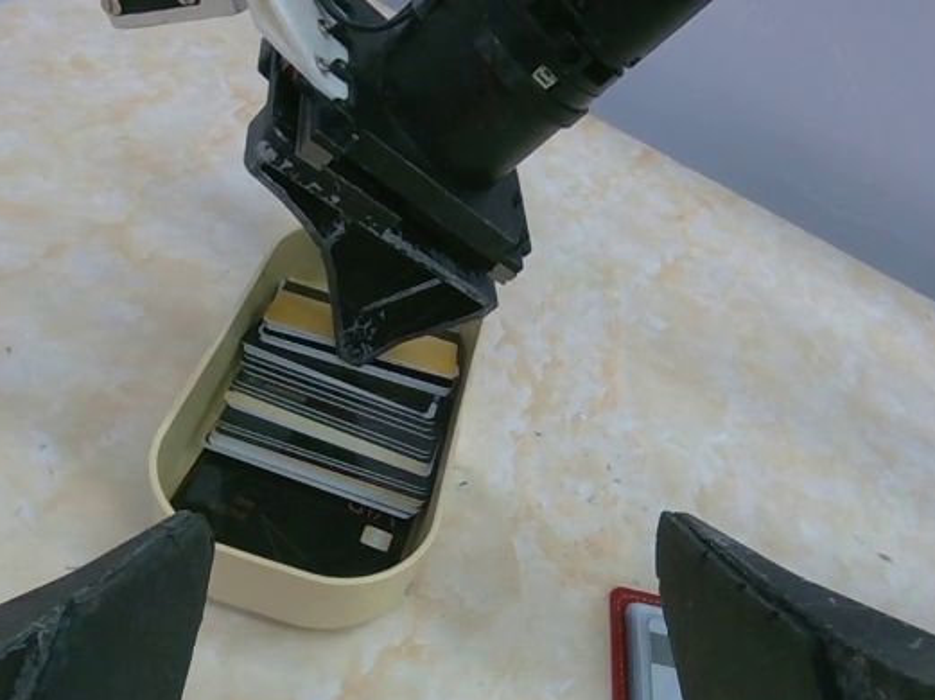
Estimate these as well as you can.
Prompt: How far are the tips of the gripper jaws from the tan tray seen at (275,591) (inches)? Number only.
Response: 5.1

